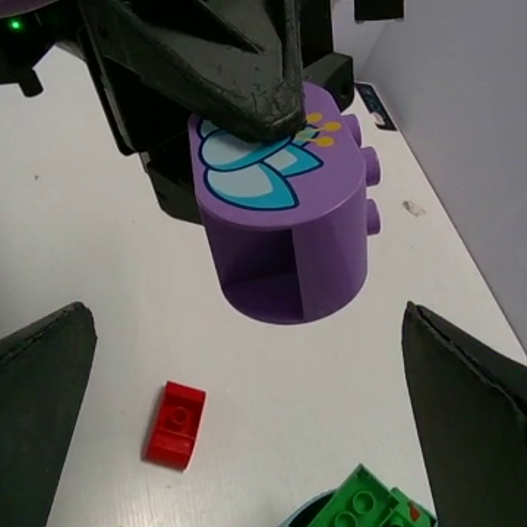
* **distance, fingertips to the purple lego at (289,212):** 41 millimetres.
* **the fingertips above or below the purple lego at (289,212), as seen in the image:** Below.
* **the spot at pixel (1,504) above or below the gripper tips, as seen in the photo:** Below.
